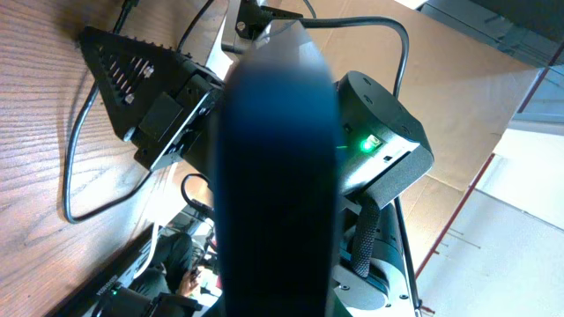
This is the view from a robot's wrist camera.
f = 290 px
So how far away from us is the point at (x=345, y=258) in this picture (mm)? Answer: 194 mm.
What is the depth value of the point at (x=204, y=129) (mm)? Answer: I'd estimate 186 mm.
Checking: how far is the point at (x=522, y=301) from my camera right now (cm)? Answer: I'd say 320.1 cm.
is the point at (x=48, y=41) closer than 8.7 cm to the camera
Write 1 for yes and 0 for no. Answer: 0
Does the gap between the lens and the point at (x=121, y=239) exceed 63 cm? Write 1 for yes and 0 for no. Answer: 0
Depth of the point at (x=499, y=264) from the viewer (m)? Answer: It's 3.173 m away.
